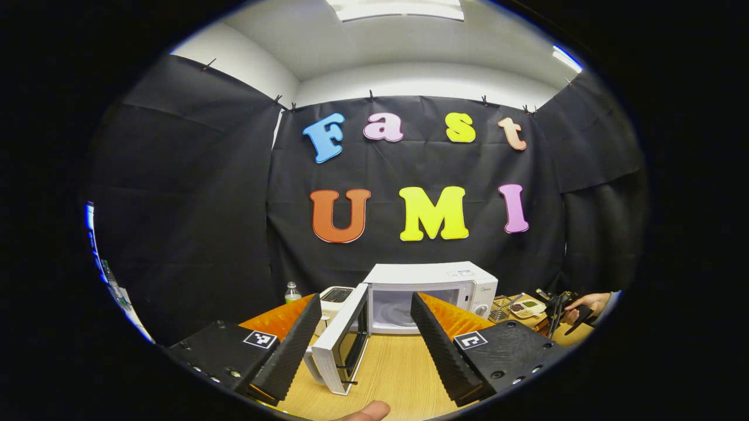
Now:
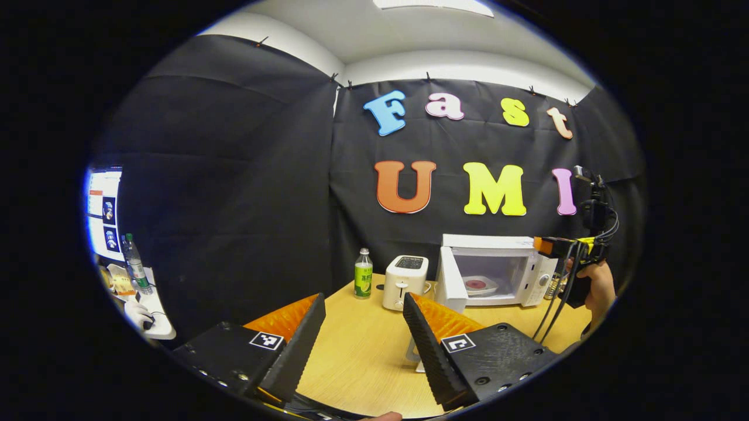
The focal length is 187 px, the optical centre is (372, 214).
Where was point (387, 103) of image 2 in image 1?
[326, 127]
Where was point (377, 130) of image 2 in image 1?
[314, 157]
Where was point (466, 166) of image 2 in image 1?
[402, 191]
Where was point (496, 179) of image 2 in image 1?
[434, 202]
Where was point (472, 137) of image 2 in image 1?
[410, 160]
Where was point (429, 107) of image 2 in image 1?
[368, 129]
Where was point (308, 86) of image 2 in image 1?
[249, 112]
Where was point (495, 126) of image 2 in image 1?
[437, 144]
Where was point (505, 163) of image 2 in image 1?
[446, 185]
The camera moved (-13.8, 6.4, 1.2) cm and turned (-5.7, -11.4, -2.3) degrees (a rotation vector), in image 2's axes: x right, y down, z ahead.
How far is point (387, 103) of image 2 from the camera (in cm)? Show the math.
Same point in image 1: (326, 127)
Lens distortion: too large to triangulate
Depth: about 91.7 cm
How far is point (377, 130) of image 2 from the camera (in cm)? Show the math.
Same point in image 1: (314, 157)
Lens distortion: too large to triangulate
Depth: about 93.1 cm
